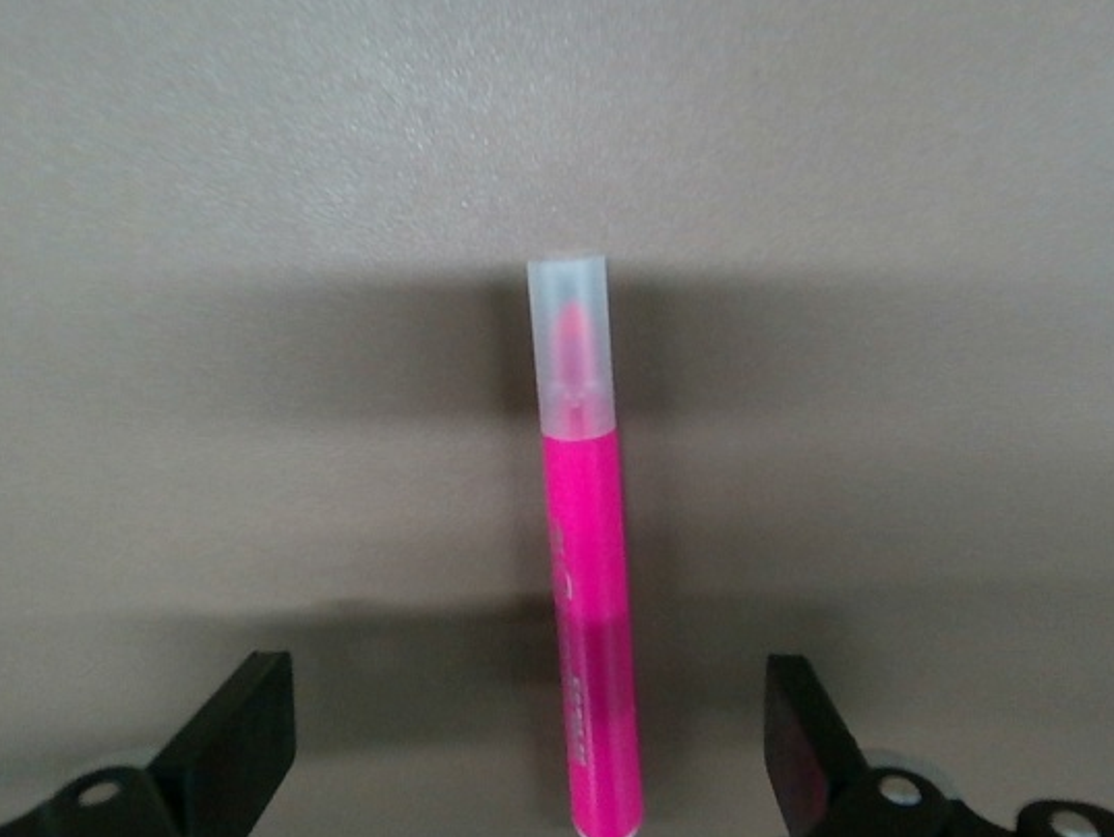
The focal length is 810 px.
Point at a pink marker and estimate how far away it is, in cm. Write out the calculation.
Location: (587, 632)
Endpoints: (551, 561), (626, 555)
Size in pixels = sqrt((626 - 551)^2 + (561 - 555)^2) = 75 px
Real size: about 1.6 cm
Depth = focal length * real size / size in pixels = 810 * 1.6 / 75 = 17.3 cm
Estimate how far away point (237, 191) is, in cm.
15.6
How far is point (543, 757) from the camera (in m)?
0.184
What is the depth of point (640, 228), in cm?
16.3
